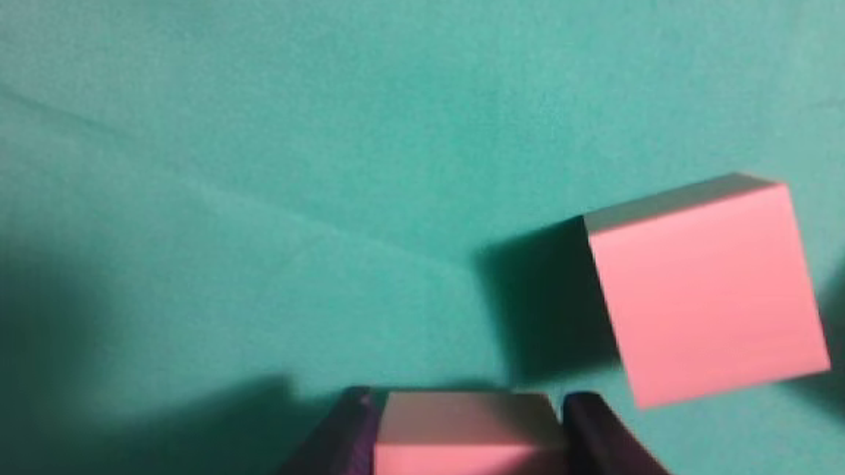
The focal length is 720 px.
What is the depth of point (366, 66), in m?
0.143
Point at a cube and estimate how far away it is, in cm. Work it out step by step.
Pixel: (707, 286)
Edge pixels: (609, 315), (806, 265)
Apparent span = √((806 - 609)² + (315 - 265)²) = 203 px
Physical span ≈ 3.0 cm
Distance from the camera = focal length · physical span / apparent span = 720 · 3.0 / 203 = 10.6 cm
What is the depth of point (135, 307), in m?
0.158
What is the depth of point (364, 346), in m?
0.152
